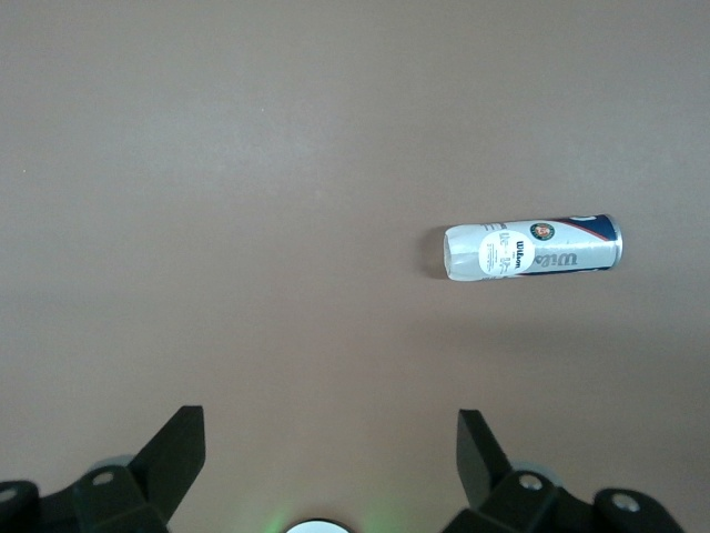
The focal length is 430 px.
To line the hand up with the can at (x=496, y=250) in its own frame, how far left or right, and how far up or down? right by 185 mm / up by 55 mm
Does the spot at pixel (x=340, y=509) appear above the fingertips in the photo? no
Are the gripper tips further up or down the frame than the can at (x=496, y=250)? down
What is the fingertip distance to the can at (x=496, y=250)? 433 mm
